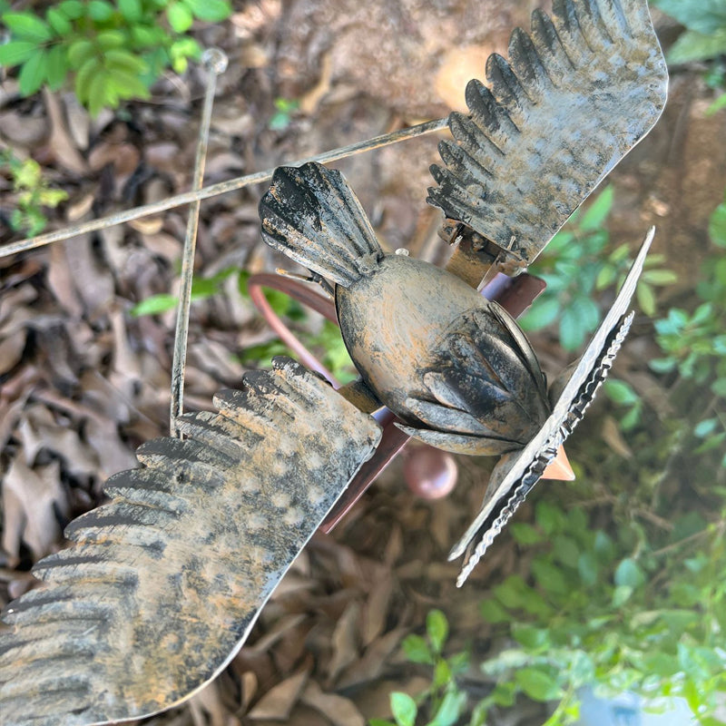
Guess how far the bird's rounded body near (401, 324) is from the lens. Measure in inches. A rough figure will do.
19 in
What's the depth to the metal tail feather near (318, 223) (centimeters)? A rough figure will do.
50 cm
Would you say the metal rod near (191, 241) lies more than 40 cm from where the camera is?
yes
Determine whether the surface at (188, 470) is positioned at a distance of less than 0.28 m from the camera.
no
